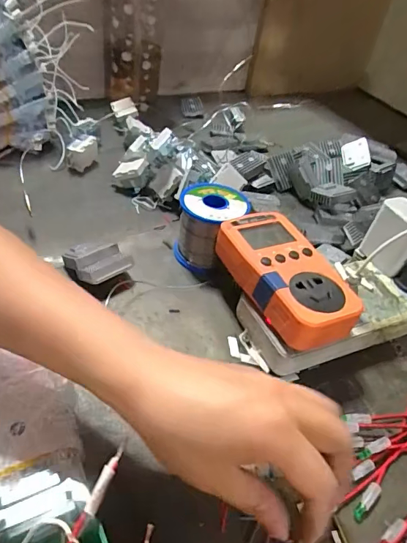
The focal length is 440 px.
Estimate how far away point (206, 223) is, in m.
0.400
